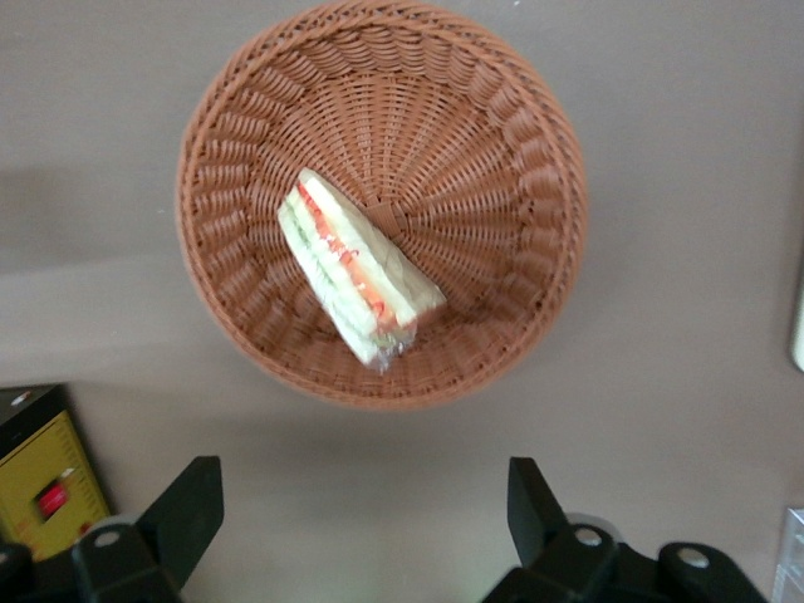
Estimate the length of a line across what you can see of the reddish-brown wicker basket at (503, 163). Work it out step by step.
Real size: about 28.6 cm
Edges: (179, 204), (586, 204)
Apparent size = 586 - 179 = 407 px
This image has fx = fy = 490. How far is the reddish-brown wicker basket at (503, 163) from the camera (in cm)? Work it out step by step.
Distance from the camera = focal length * real size / apparent size = 490 * 28.6 / 407 = 34.4 cm
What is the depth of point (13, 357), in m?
0.458
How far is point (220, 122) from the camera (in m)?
0.332
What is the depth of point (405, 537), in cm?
51.9
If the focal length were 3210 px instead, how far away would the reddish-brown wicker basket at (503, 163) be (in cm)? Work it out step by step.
Distance from the camera = focal length * real size / apparent size = 3210 * 28.6 / 407 = 225.6 cm
